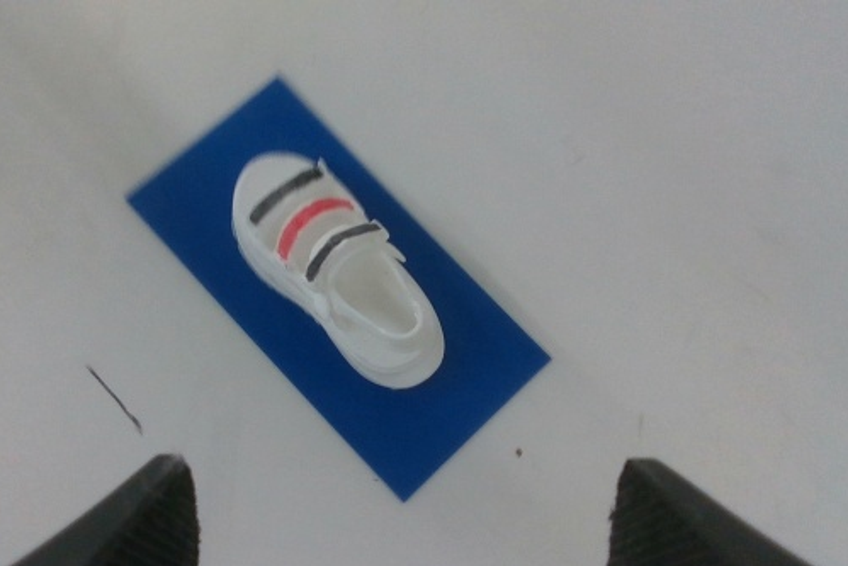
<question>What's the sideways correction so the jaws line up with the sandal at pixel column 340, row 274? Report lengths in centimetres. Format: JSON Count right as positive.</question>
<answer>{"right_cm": -1.8}</answer>
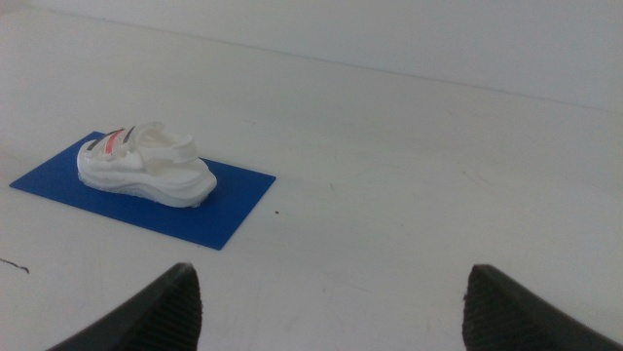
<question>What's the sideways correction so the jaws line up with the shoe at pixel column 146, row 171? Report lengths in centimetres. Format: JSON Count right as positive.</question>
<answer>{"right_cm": -13.3}</answer>
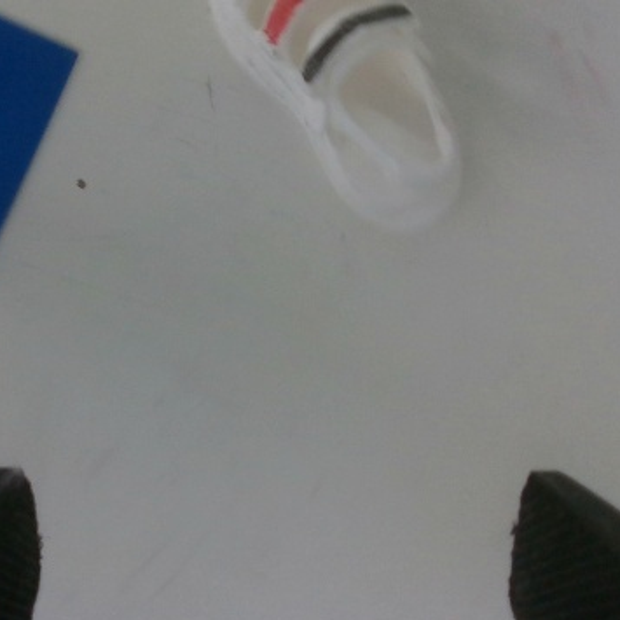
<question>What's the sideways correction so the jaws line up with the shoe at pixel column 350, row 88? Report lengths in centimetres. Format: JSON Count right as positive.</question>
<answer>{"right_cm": 3.6}</answer>
